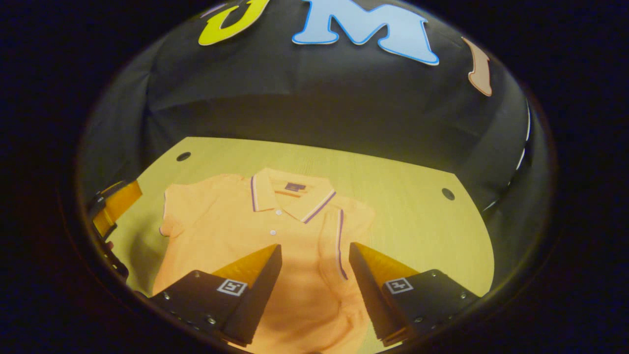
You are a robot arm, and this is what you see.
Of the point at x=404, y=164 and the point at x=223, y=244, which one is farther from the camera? The point at x=404, y=164.
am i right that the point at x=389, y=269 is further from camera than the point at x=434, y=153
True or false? False.
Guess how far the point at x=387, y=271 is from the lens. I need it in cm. 8.7 centimeters.
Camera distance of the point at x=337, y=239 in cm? 21.4 centimeters.
